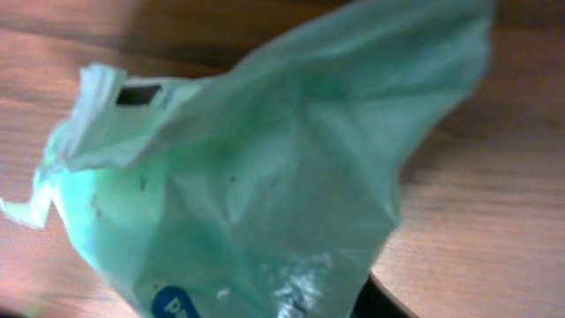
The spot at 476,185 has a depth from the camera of 7.0 cm.
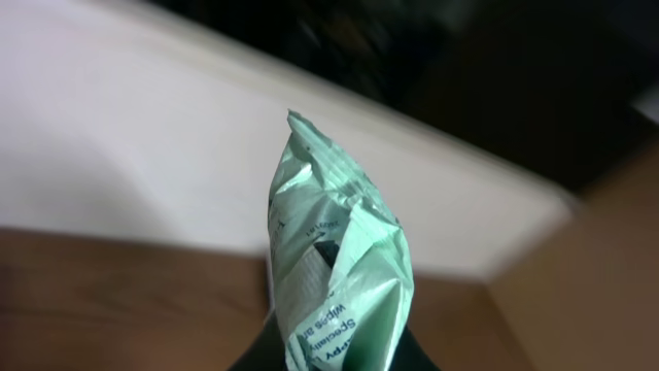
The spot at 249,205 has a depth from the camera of 60.1 cm.
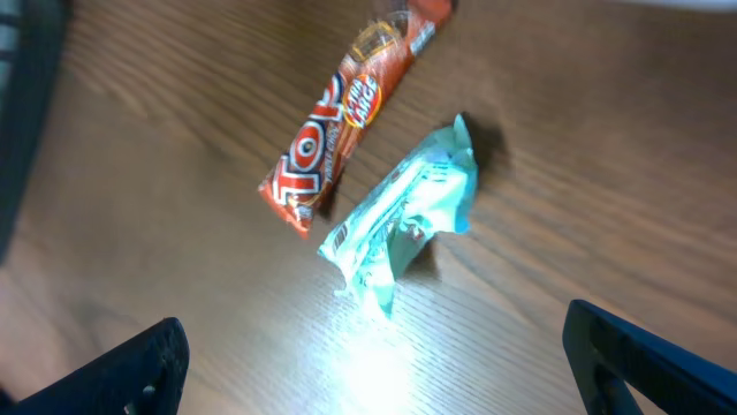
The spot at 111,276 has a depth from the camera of 36.2 cm.
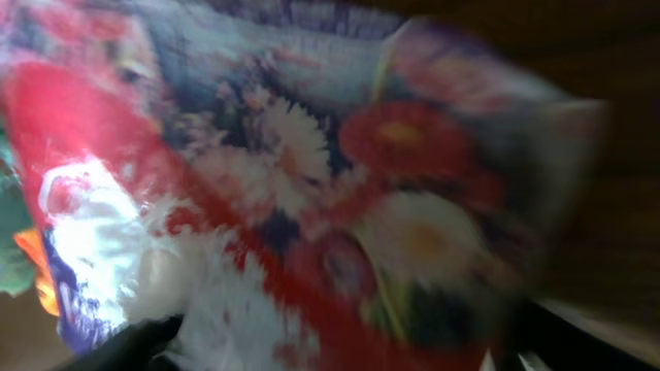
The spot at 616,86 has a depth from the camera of 7.3 cm.
